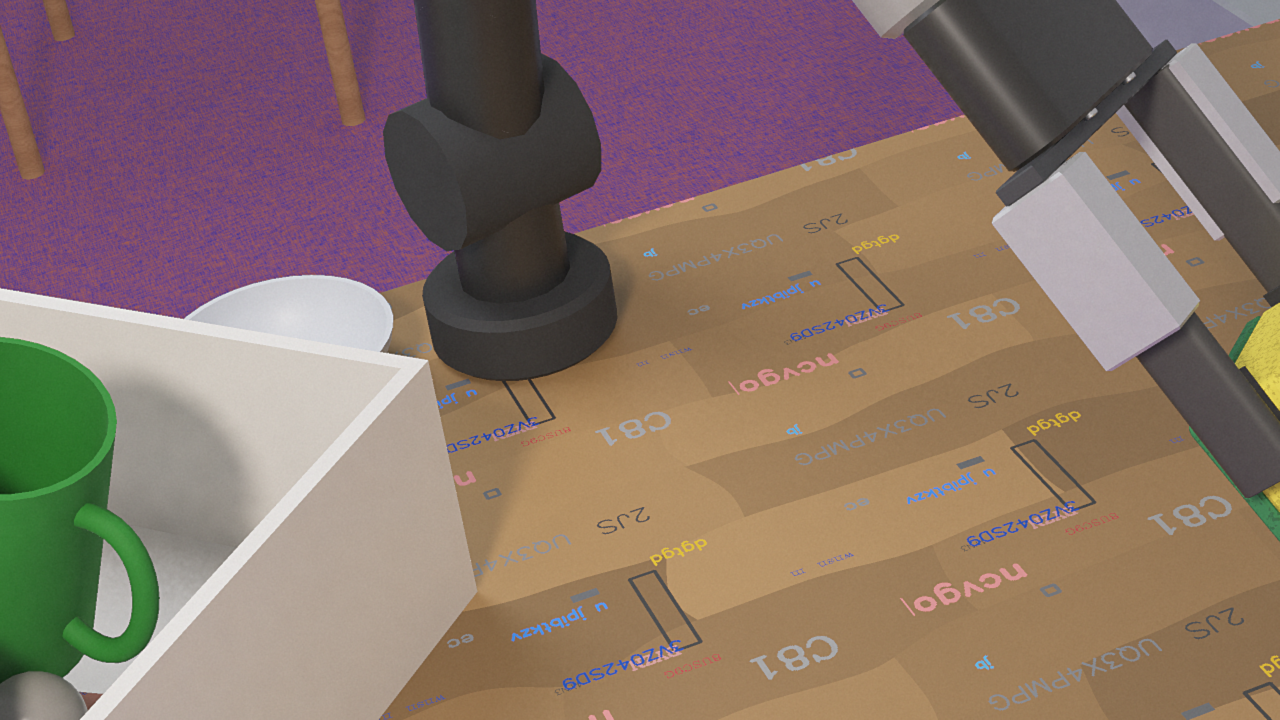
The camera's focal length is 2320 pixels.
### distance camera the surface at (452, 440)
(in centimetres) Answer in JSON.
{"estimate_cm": 109.2}

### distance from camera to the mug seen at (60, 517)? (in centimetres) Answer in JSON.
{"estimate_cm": 83.5}

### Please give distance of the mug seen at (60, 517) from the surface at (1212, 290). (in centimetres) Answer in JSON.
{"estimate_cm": 56.6}

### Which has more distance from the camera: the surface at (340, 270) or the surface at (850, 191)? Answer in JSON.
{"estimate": "surface at (340, 270)"}

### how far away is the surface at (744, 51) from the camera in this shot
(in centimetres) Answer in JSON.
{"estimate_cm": 275.0}

